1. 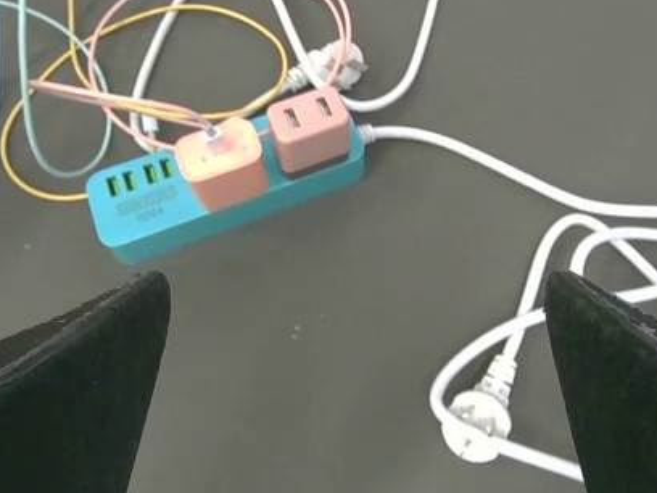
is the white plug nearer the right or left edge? Right
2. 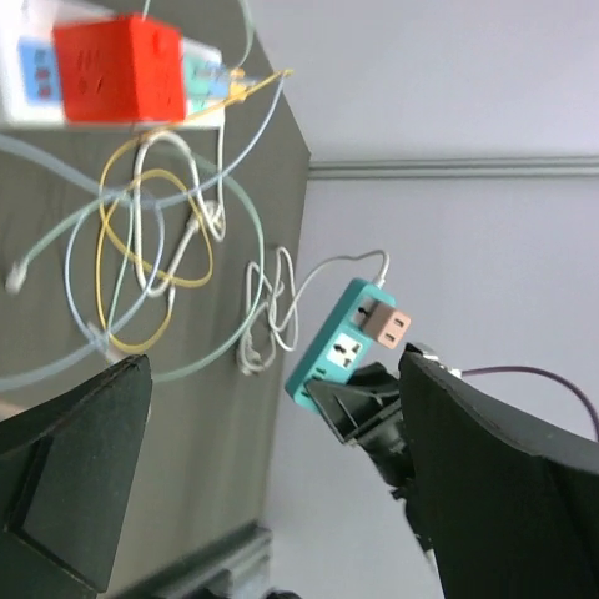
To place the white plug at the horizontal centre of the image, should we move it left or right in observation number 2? Right
